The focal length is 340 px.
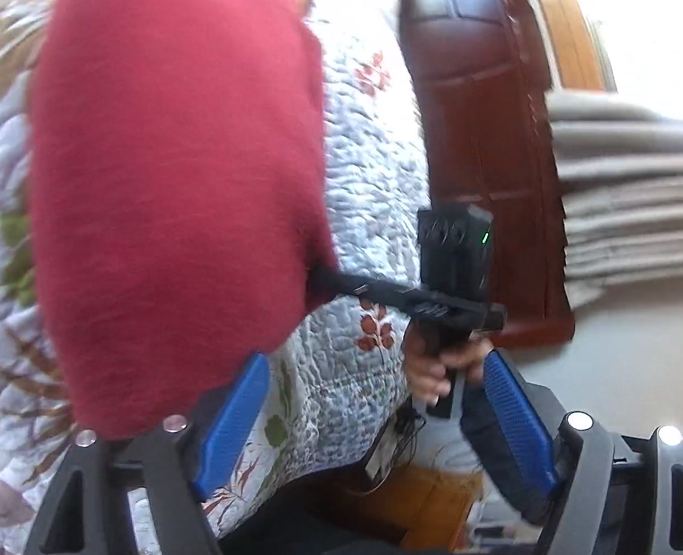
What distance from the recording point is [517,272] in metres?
0.871

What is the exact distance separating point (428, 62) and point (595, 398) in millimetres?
1220

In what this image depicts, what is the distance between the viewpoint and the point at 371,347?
448mm

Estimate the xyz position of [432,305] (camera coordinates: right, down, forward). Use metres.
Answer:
(0.074, 0.023, 0.270)

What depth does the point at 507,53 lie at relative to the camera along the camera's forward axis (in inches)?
29.22

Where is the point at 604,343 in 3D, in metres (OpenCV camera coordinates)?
(0.817, 0.223, 0.821)

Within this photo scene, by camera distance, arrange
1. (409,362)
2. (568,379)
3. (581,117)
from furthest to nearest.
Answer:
(568,379)
(581,117)
(409,362)

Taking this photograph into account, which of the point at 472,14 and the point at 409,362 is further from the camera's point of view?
the point at 472,14

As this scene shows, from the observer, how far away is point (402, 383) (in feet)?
1.667

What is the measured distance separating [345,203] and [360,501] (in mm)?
1336

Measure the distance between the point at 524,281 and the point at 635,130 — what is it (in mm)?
539

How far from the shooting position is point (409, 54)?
855 mm

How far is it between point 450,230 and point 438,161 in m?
0.711

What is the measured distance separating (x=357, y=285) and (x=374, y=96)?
292 millimetres

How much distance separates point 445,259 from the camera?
0.940ft

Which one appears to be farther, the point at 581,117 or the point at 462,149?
the point at 462,149

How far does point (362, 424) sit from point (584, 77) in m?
1.094

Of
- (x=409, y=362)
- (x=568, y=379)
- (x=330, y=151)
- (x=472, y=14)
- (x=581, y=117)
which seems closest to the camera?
(x=409, y=362)

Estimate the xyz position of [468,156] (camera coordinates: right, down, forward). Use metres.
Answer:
(0.352, -0.337, 0.861)

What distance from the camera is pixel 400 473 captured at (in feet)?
4.106

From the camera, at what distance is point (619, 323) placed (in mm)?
786

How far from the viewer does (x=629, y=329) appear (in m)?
0.768

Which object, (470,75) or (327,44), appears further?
(470,75)
